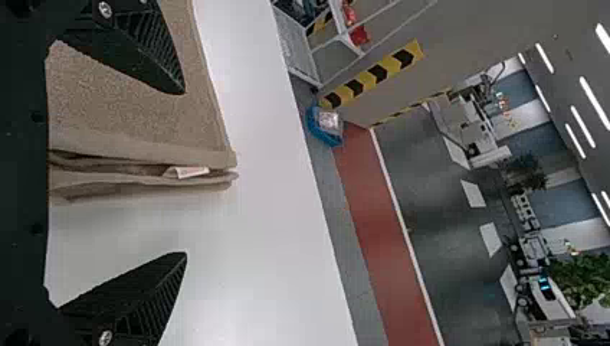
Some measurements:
Pixel (488, 51) lies at roughly 2.14 meters from the camera.
When pixel (478, 310) and pixel (302, 29) are compared by camera distance, the farther is pixel (478, 310).
The distance between the camera and pixel (205, 28) comes out to 0.37 meters.
